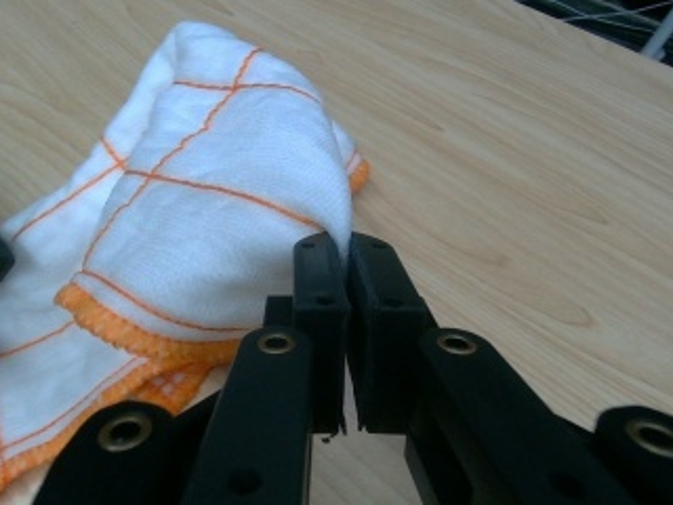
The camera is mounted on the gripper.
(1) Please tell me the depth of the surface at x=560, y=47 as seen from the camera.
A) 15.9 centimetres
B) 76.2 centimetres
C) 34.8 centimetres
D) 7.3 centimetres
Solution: C
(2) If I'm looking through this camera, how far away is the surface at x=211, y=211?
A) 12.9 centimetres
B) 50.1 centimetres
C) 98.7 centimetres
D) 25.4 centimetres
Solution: A
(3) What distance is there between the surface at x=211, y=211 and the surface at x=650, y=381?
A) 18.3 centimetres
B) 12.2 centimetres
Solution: A
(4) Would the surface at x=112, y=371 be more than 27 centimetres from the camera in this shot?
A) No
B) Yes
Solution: A
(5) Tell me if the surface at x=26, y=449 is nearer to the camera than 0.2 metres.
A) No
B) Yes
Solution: B
